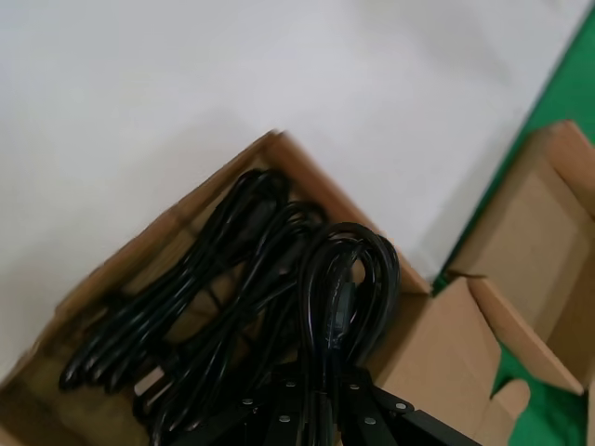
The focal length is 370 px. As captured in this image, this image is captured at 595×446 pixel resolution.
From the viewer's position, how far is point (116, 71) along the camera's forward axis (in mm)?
271

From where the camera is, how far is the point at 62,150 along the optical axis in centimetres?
25.2

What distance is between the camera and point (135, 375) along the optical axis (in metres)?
0.229

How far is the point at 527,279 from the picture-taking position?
0.430 m

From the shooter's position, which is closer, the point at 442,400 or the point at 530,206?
the point at 442,400

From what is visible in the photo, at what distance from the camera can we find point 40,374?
0.760 ft

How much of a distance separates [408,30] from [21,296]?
427 mm

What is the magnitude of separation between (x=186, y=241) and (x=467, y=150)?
320 mm

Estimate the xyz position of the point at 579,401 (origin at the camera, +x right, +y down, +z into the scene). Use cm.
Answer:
(34.0, 21.5, 43.8)

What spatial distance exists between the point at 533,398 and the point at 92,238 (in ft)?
1.566

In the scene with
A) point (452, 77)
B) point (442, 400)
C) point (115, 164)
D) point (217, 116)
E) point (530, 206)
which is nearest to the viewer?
point (115, 164)

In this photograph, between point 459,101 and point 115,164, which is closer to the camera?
point 115,164

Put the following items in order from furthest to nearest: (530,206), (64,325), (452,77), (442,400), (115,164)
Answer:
1. (530,206)
2. (452,77)
3. (442,400)
4. (115,164)
5. (64,325)

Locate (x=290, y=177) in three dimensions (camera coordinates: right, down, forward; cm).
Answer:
(-0.7, -4.0, 29.9)

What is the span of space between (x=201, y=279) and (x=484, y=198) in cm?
32.6

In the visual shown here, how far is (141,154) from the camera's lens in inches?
10.73

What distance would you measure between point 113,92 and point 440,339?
32.9 centimetres

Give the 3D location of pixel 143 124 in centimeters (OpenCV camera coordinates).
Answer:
(-11.8, -7.7, 27.5)

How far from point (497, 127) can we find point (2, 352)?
51.2 centimetres

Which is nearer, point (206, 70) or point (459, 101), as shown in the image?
point (206, 70)

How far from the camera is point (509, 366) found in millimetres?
399

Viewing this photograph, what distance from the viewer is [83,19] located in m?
0.266

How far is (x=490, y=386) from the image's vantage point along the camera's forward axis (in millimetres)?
383
